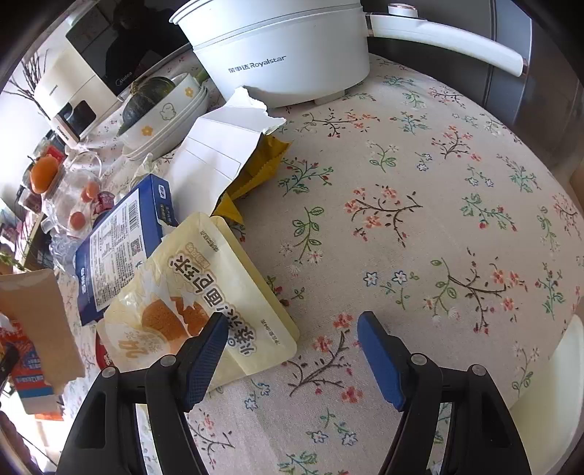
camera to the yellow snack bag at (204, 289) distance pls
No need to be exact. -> approx. 11 centimetres
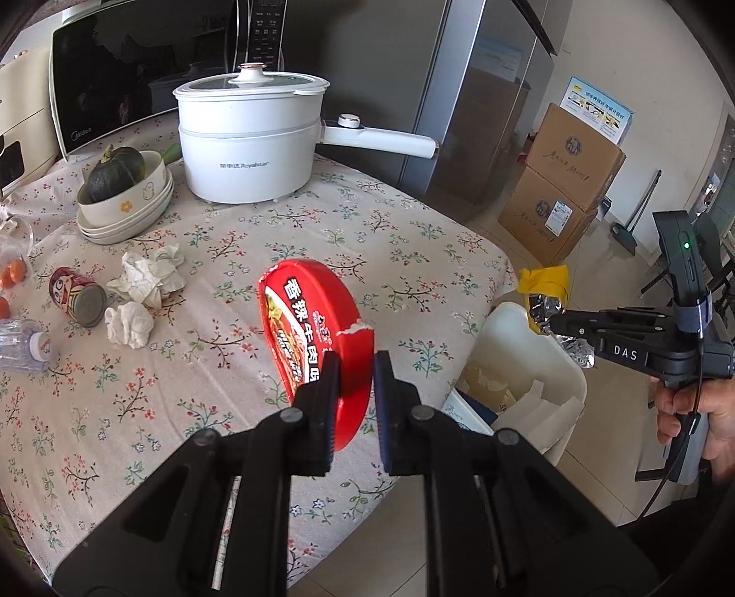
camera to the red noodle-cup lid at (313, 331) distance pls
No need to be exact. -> approx. 13 centimetres
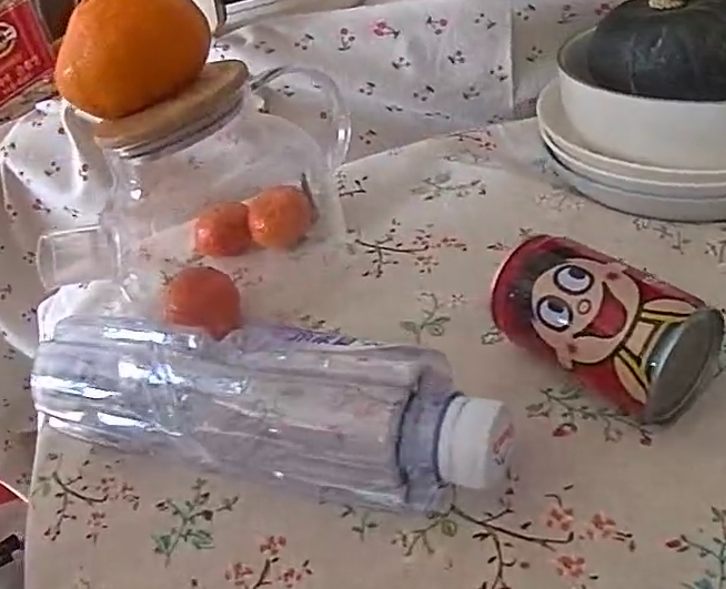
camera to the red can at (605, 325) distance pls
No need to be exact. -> approx. 24 centimetres
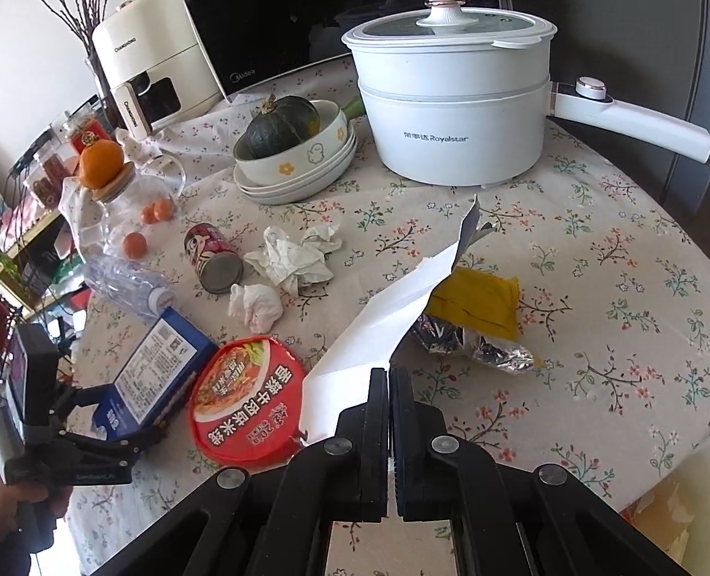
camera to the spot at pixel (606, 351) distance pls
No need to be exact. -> approx. 21 centimetres
